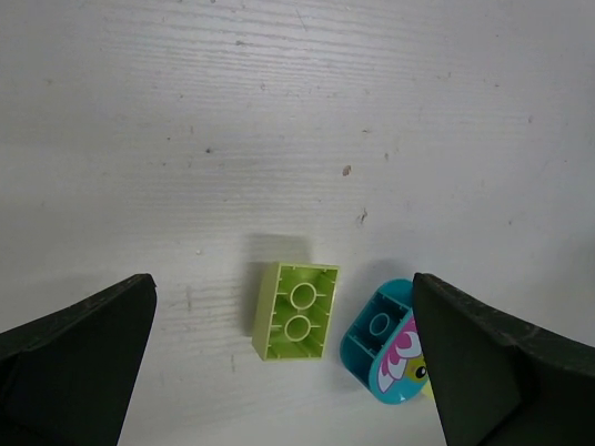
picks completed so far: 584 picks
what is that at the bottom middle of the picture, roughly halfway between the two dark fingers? a lime green toy brick
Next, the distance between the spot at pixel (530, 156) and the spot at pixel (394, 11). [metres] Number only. 0.127
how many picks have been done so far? 584 picks have been completed so far.
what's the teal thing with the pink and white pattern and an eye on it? it's a toy building brick with a printed animal-like design.
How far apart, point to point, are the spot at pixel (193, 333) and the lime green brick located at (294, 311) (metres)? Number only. 0.050
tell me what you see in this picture a lime green toy brick and a blue one with a printed eye lie on a pale, speckled wooden surface, with two dark gripper fingers reaching in from the sides.
